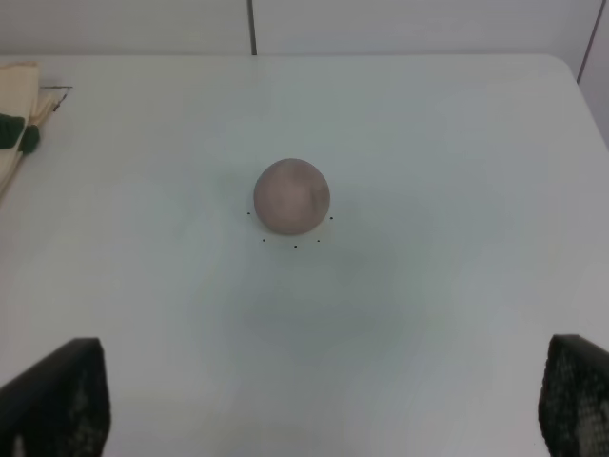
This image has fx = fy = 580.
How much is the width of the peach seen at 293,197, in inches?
about 2.6 inches
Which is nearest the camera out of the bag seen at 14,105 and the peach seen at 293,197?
the peach
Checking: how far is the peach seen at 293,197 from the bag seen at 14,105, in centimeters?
about 34.9 centimeters
